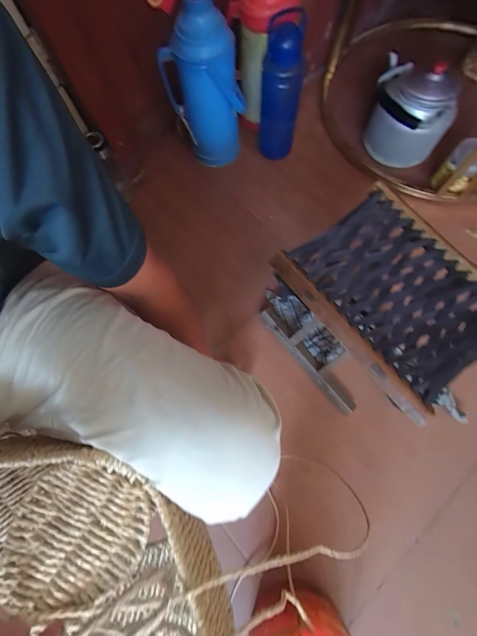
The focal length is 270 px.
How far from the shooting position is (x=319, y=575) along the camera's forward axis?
0.564 metres

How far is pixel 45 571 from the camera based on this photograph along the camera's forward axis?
0.220 m

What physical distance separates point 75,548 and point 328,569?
22.72 inches

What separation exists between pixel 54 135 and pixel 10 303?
0.208 meters

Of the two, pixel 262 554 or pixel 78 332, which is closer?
pixel 78 332

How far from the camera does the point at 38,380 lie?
280 mm

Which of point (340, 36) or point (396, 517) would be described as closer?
point (396, 517)

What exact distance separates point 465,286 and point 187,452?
47.4cm

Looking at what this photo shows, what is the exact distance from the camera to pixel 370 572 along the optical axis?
1.865 ft

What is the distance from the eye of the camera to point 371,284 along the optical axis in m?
0.435

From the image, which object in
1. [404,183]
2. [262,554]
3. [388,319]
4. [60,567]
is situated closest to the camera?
[60,567]

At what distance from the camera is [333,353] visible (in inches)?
27.16

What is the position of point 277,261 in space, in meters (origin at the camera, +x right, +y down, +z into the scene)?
(0.062, -0.091, 0.440)

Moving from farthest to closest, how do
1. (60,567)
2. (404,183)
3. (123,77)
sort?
(404,183) > (123,77) > (60,567)

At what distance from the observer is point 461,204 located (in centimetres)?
80.8

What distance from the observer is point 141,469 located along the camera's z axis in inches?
9.03

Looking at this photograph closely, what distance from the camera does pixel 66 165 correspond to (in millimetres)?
185

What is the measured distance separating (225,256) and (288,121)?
38.3 cm

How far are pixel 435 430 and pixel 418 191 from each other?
2.196 ft

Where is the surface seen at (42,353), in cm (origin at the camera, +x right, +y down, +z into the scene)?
(-19.8, 3.6, 27.4)

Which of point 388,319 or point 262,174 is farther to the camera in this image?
point 262,174

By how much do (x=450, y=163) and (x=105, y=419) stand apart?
40.73 inches

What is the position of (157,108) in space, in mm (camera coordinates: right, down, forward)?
(-218, -565, 733)
